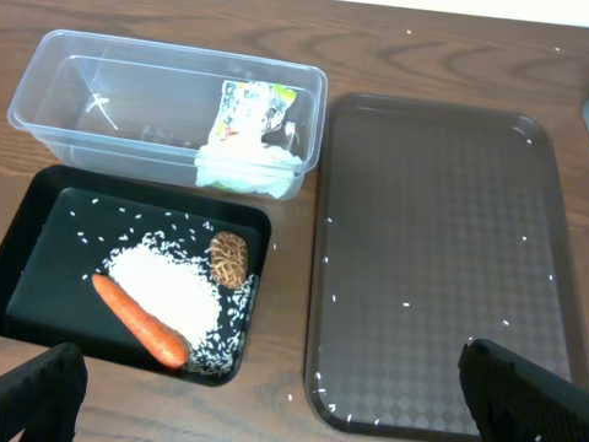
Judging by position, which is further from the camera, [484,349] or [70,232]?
[70,232]

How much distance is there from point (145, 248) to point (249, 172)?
5.86 inches

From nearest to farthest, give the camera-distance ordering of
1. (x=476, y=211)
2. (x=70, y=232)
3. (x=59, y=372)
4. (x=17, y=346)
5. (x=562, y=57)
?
1. (x=59, y=372)
2. (x=17, y=346)
3. (x=70, y=232)
4. (x=476, y=211)
5. (x=562, y=57)

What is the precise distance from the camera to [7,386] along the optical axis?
6.7 cm

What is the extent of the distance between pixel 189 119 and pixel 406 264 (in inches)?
12.75

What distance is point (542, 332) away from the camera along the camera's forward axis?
452 mm

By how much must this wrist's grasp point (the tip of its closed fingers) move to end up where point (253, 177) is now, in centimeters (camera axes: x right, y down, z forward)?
(-3.9, -8.1, 33.2)

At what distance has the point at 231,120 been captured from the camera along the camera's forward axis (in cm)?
45.6

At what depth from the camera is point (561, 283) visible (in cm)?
47.6

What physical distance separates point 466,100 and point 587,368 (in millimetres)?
360

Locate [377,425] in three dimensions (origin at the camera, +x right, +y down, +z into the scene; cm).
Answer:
(8.2, 20.4, 40.0)

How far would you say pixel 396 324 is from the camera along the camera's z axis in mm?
439

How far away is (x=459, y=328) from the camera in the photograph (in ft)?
1.458

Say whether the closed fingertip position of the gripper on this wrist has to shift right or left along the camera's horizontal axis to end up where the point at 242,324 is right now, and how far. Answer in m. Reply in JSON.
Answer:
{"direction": "left", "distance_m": 0.050}

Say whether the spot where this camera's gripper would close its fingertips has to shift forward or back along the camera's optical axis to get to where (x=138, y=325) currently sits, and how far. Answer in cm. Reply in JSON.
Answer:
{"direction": "forward", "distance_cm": 29.3}

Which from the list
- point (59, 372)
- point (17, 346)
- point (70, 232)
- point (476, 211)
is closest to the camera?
point (59, 372)

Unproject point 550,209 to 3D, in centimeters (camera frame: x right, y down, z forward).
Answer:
(31.9, -1.5, 51.2)

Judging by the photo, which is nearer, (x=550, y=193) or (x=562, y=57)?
(x=550, y=193)

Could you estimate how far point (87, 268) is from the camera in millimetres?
427

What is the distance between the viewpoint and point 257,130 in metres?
0.454

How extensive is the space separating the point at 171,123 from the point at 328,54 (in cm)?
24.7

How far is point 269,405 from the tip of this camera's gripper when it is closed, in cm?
34.0

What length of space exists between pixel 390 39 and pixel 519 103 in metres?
0.205

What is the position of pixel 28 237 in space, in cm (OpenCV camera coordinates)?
(-29.2, 1.8, 41.9)

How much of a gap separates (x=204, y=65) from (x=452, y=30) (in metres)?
0.398

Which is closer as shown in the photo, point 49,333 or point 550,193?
point 49,333

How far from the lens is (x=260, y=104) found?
450 millimetres
